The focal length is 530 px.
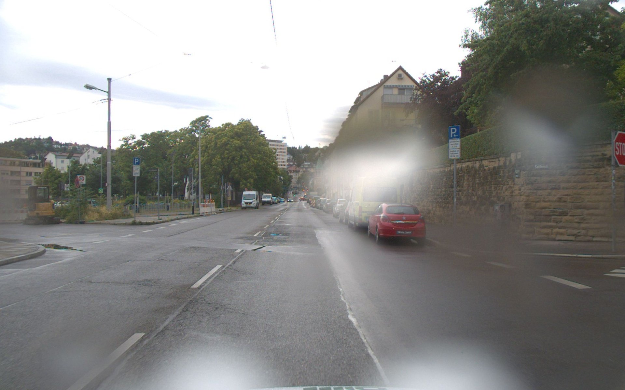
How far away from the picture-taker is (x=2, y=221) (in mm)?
38172

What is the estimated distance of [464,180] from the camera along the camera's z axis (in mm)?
24926

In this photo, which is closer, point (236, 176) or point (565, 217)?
point (565, 217)

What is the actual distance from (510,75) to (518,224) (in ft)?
17.5

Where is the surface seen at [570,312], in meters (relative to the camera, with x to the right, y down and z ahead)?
(3.27, 1.50, 6.82)

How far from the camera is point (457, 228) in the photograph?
77.3ft

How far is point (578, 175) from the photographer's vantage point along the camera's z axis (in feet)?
54.9

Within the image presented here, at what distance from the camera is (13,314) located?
6965mm

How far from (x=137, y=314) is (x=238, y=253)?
7250mm

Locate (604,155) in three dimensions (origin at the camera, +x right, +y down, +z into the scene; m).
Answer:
(8.88, -1.07, 16.28)

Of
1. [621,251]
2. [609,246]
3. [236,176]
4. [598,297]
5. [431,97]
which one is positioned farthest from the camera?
[236,176]

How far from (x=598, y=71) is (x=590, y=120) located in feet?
10.8

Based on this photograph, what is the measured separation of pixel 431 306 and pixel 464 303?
0.53 metres

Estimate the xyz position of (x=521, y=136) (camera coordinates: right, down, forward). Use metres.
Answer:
(7.47, -1.91, 19.24)

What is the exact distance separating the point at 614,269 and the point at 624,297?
315 cm

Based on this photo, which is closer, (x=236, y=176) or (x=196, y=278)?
(x=196, y=278)

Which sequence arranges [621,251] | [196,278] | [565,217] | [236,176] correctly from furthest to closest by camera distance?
[236,176], [565,217], [621,251], [196,278]

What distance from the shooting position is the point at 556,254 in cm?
1435

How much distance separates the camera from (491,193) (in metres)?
21.2

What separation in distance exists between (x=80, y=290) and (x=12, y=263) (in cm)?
480

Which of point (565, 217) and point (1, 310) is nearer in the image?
point (1, 310)

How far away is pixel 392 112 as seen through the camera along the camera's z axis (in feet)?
225

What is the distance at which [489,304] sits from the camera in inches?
288
